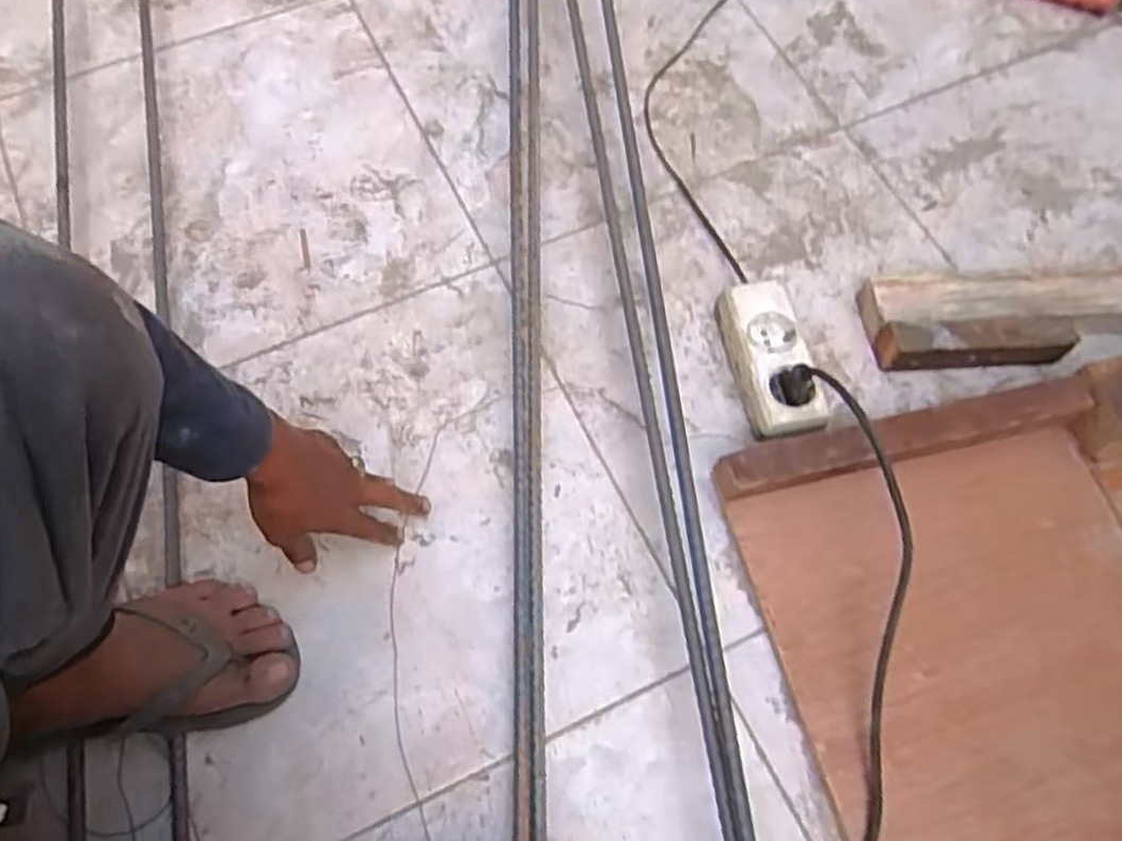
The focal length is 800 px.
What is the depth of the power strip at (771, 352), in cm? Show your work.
Opposite edges: (743, 283), (794, 435)
Real size ≈ 14.0 cm
Apparent size = sqrt((794 - 743)^2 + (435 - 283)^2) = 160 px
Depth = focal length * real size / apparent size = 800 * 14.0 / 160 = 70.0 cm
